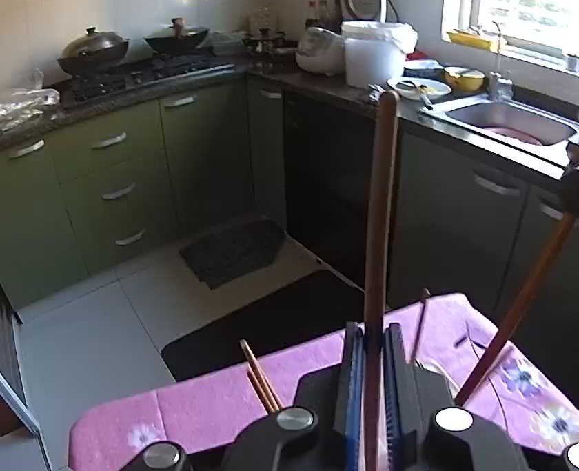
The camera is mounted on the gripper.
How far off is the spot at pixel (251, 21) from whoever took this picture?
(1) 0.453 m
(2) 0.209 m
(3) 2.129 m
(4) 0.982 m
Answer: 3
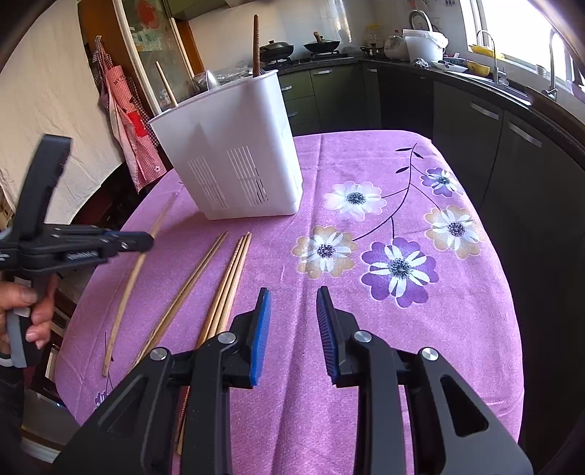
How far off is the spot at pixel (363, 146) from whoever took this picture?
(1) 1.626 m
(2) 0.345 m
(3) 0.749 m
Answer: 2
